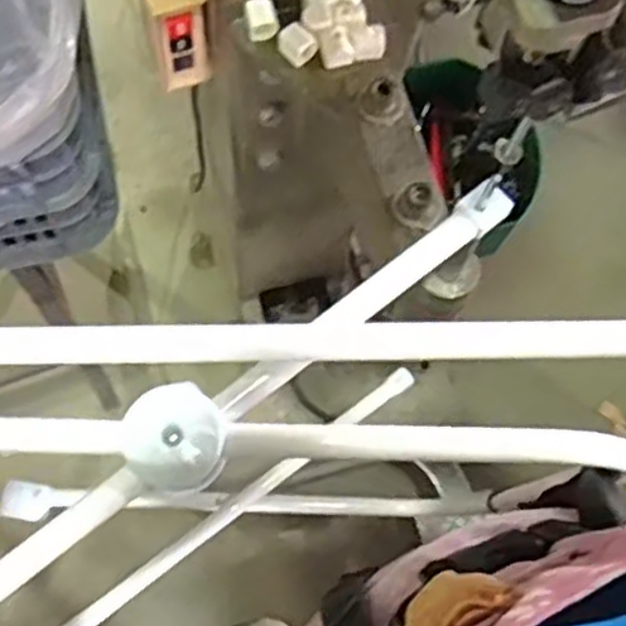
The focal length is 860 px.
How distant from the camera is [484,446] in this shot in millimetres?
418

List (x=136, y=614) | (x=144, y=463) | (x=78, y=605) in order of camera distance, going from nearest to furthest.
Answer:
(x=144, y=463)
(x=136, y=614)
(x=78, y=605)

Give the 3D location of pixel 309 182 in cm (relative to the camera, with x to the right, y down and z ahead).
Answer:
(-0.5, -13.4, 90.3)

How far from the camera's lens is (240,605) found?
136.4 cm

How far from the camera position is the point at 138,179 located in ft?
5.361

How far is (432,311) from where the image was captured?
532mm

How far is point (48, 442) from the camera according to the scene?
1.308ft

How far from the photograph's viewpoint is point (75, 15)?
2.050 ft

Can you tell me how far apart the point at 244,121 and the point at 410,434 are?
455mm

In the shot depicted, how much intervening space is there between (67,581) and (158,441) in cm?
116.2

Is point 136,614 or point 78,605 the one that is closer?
point 136,614

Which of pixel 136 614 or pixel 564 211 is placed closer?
pixel 136 614

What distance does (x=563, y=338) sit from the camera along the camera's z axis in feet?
1.269

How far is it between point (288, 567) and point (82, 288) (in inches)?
24.19

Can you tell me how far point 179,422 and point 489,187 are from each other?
0.651 ft

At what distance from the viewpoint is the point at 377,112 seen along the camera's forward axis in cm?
59.1

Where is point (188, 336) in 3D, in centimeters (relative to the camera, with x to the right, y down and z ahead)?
(-5.6, 1.1, 38.2)

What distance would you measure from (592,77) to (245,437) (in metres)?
0.215

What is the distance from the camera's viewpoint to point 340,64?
648 millimetres

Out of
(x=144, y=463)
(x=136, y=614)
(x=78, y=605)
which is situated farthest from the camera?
(x=78, y=605)

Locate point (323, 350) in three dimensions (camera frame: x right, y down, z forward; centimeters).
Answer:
(0.4, 1.7, 38.1)

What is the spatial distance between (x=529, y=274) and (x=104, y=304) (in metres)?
0.747
